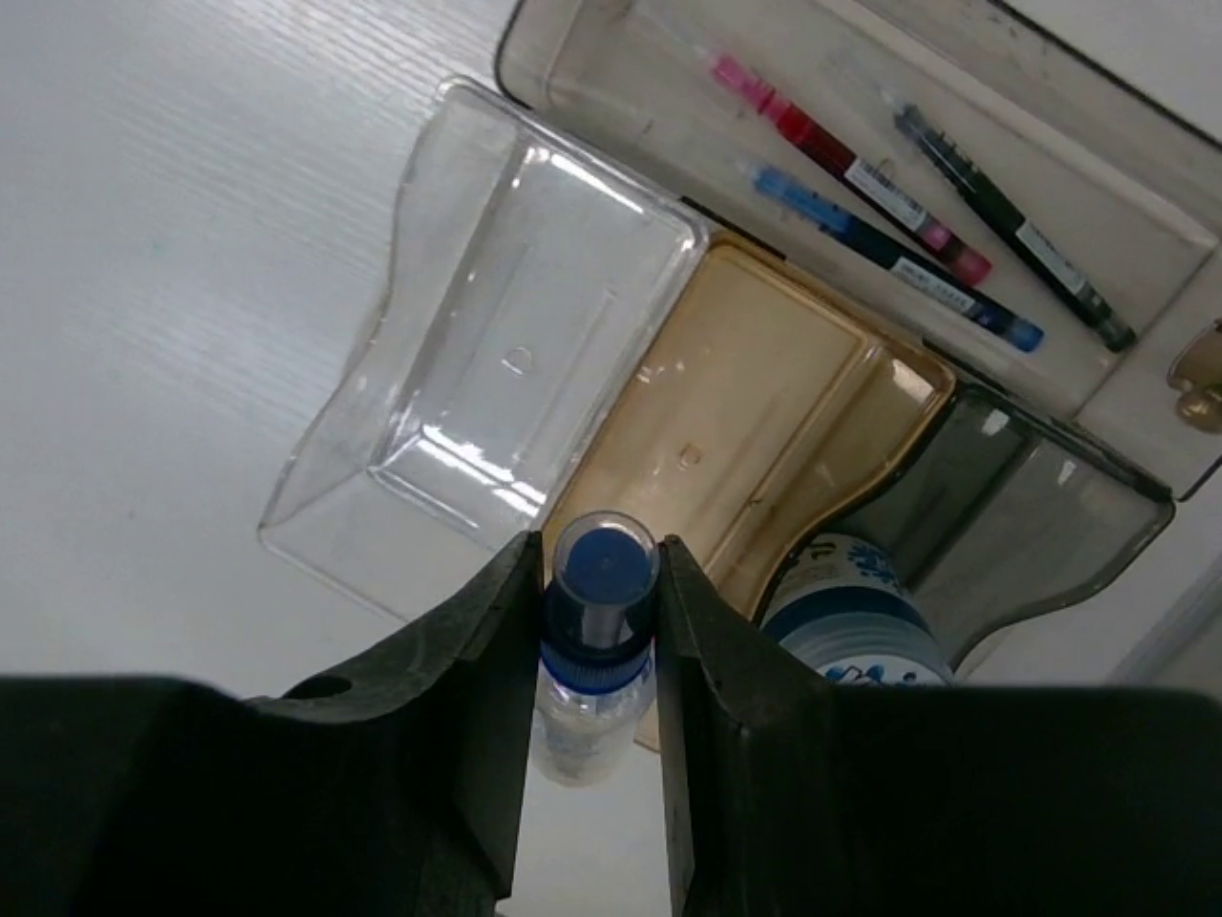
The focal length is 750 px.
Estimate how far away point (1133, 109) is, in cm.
23.2
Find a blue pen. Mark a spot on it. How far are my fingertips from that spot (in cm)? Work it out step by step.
Where the fingertips would meet: at (598, 549), depth ≈ 14.9 cm
Blue pen: at (854, 234), depth ≈ 24.4 cm
Ahead = object depth - fingertip depth = 24.4 - 14.9 = 9.5 cm
Right of the fingertips ≈ 8.0 cm
Down from the fingertips ≈ -9.1 cm
Distance = √(ahead² + right² + down²) = √(9.5² + 8.0² + (-9.1)²) = 15.4 cm
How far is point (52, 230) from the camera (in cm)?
27.8
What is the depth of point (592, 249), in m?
0.263
